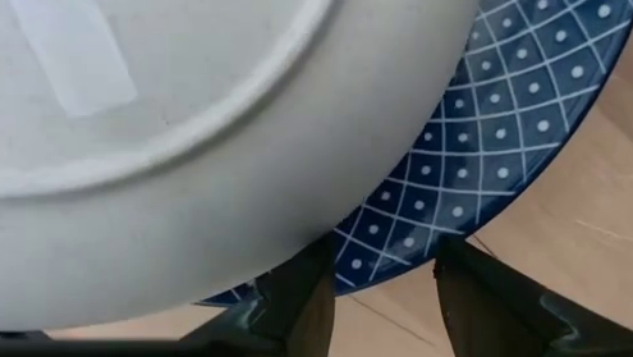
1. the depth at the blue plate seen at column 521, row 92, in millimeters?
105
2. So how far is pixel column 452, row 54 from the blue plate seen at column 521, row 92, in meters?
0.025
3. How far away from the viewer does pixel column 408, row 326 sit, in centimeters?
13.3
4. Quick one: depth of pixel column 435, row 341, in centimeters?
13.2
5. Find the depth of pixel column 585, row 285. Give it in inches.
4.8
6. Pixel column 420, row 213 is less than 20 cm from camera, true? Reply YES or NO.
YES
